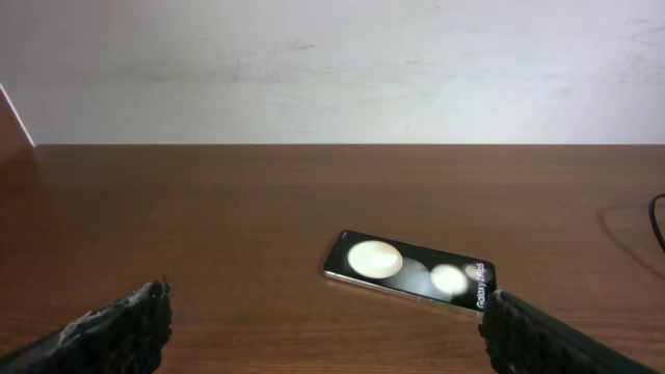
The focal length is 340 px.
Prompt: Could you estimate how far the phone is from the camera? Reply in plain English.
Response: Maybe 333mm.

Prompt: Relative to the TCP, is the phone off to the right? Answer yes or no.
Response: yes

